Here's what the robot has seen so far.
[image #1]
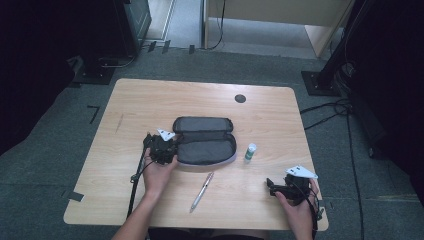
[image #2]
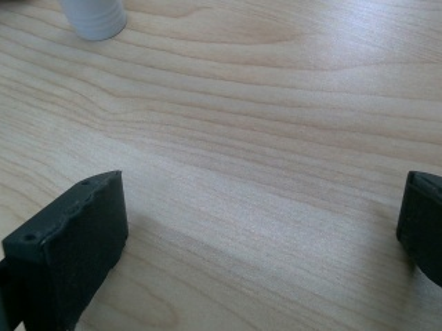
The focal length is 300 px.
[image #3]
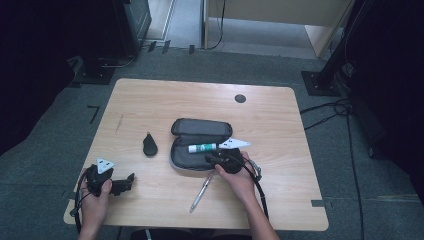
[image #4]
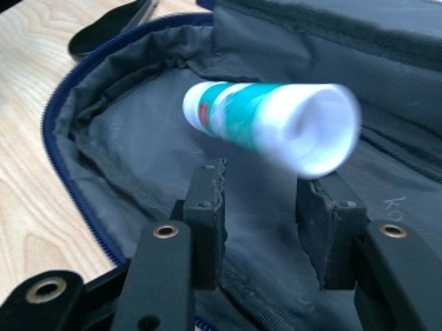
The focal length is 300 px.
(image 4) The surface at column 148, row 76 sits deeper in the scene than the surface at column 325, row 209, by 12.3 cm.
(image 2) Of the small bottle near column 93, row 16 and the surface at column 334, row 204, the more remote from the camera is the small bottle near column 93, row 16.
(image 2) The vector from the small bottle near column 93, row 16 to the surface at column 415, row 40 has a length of 14.8 cm.
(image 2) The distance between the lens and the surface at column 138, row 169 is 11.2 cm.
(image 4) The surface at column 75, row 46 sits 24.0 cm from the camera.
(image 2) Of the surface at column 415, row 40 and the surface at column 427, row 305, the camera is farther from the surface at column 415, row 40.
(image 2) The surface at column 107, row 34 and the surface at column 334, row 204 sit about 12.6 cm from each other.
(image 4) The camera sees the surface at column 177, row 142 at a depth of 16.3 cm.
